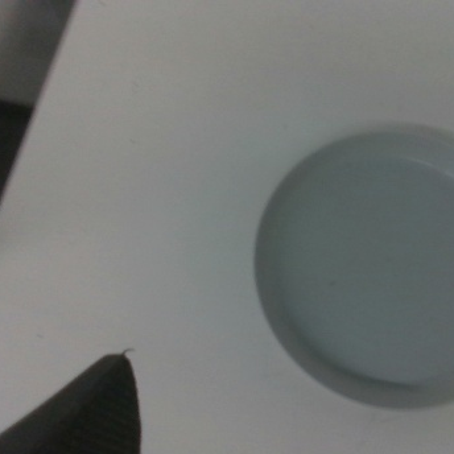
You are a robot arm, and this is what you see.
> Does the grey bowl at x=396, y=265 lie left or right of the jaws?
Right
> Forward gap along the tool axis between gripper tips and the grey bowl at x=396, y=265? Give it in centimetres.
Roughly 25.8 cm
